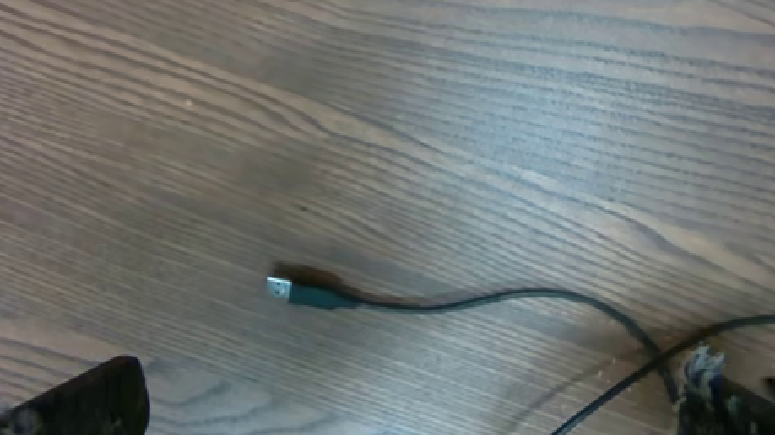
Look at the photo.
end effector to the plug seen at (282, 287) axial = 17 cm.
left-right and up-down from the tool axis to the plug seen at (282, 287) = 7 cm left, then 10 cm down.
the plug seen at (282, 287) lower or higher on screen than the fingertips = Higher.
